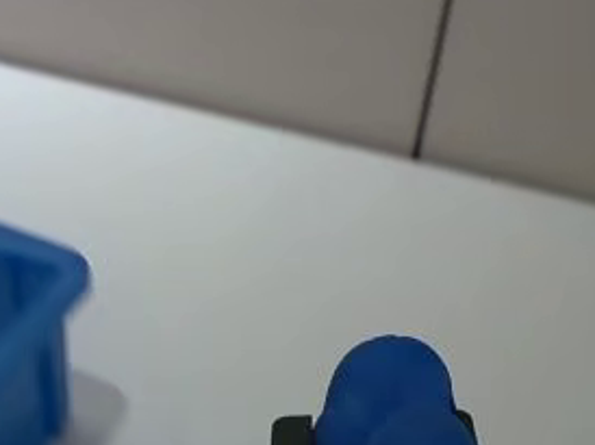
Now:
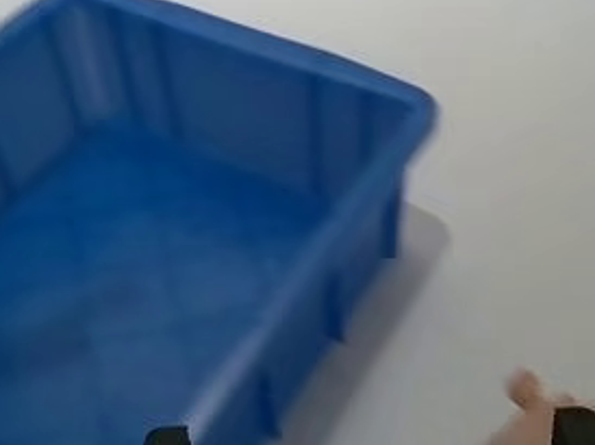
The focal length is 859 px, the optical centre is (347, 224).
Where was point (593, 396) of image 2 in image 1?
out of view
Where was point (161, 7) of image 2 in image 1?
out of view
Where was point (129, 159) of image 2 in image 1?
out of view
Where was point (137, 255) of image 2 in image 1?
out of view
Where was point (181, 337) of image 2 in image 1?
out of view
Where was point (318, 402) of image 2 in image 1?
out of view
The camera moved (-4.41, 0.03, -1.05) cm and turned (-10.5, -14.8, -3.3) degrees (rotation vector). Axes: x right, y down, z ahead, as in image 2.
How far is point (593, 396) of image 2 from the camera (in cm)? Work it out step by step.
Match in image 1: out of view, so can't triangulate
Depth by eye ~ 32.1 cm
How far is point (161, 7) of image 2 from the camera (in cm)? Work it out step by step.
Match in image 1: out of view, so can't triangulate
Depth by eye ~ 36.0 cm
